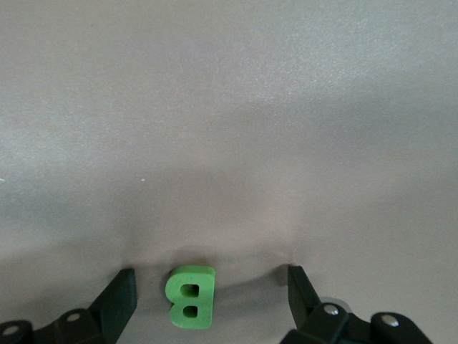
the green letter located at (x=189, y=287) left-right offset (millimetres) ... left 11
